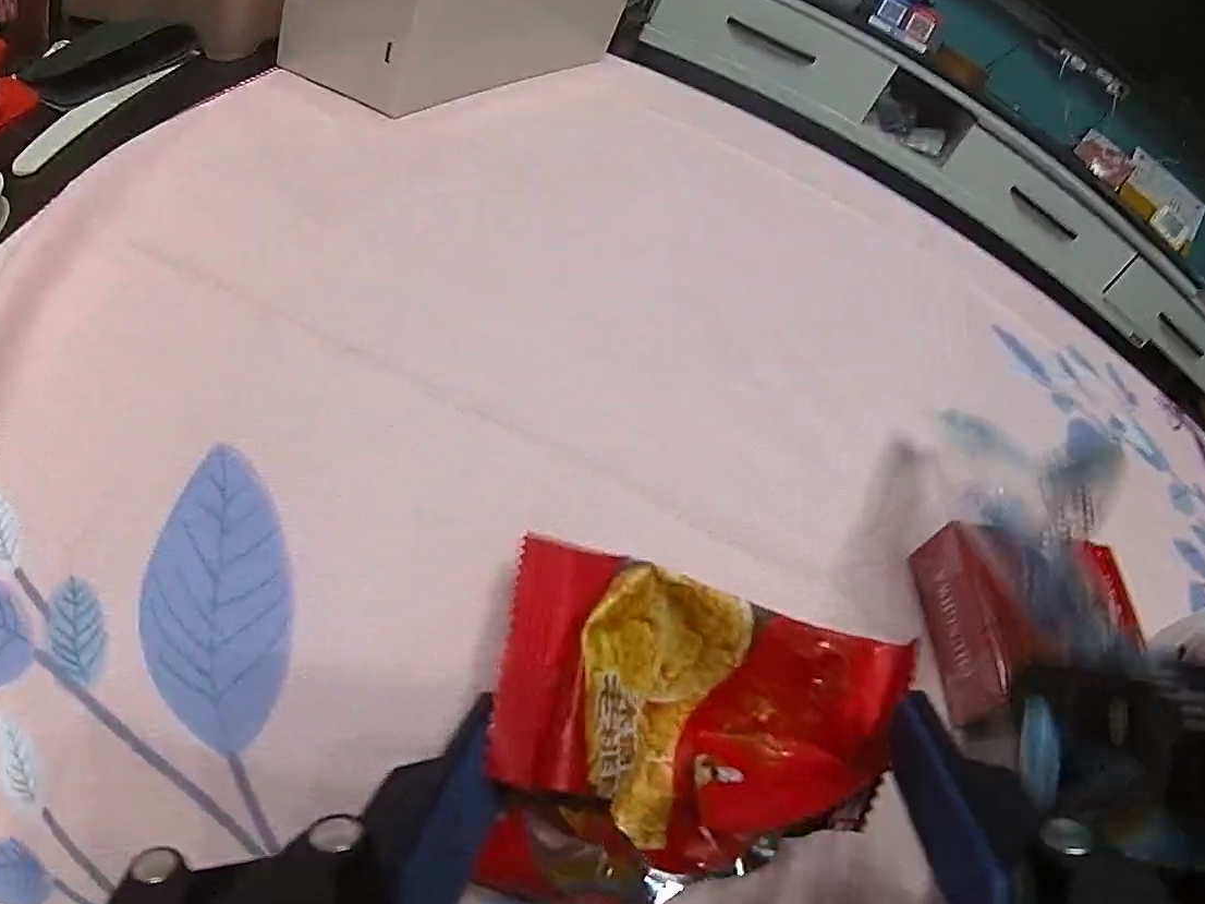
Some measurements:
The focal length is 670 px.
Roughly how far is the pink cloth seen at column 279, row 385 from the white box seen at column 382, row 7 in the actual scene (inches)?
As the crow flies, the pink cloth seen at column 279, row 385 to the white box seen at column 382, row 7 is 7.3 inches.
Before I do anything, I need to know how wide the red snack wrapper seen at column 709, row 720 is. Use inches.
The breadth of the red snack wrapper seen at column 709, row 720 is about 1.8 inches.
